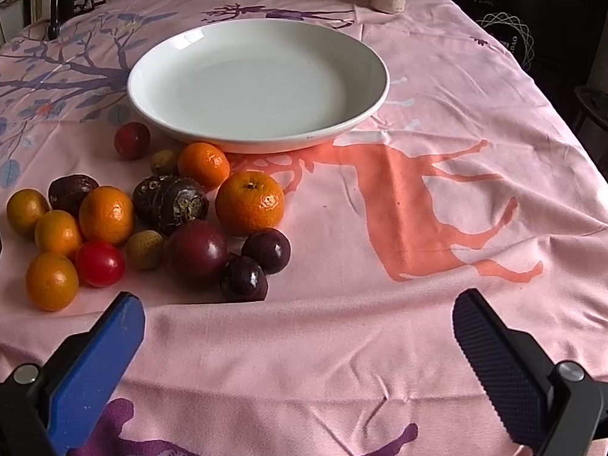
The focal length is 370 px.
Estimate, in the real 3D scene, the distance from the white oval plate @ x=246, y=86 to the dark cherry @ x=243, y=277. It's about 0.232m.
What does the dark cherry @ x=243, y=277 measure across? Probably around 0.025m.
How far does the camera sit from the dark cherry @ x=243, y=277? Looks like 0.195m.
